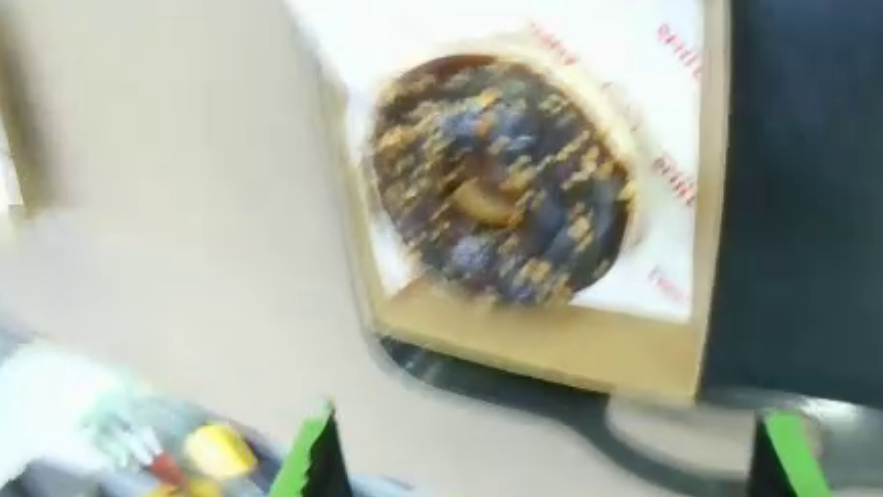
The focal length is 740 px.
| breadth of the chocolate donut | 0.088 m |
